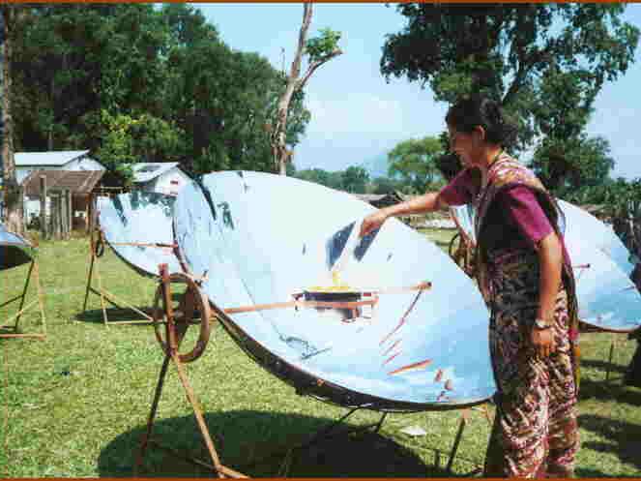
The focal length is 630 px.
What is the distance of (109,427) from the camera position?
15.0 feet

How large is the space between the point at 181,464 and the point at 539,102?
89.6ft

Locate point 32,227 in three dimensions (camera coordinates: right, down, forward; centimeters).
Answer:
(-1110, -48, 2452)

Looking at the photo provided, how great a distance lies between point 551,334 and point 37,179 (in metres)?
28.3

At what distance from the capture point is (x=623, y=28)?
2786 cm

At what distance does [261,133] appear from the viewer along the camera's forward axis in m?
50.2

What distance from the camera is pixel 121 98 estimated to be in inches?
1565

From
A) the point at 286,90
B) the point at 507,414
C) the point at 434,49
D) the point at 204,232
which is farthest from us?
the point at 434,49

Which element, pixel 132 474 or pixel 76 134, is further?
pixel 76 134

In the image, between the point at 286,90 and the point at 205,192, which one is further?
the point at 286,90

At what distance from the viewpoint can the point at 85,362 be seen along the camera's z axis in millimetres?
6227

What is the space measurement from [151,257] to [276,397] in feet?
11.7

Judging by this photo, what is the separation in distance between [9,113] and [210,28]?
4168 centimetres

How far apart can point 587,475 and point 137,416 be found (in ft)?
10.5

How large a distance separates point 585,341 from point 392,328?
5788 millimetres

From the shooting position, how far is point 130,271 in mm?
13496

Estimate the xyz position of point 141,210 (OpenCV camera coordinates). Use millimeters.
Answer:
(-2440, -409, 8669)

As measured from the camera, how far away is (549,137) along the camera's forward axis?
28.5m

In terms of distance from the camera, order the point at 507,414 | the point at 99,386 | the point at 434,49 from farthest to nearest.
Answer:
1. the point at 434,49
2. the point at 99,386
3. the point at 507,414

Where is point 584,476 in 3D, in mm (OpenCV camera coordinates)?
(1692, 1512, 4048)

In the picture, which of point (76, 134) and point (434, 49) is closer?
point (434, 49)

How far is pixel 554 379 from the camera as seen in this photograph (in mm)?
2701

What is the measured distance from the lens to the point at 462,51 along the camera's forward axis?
28198 millimetres
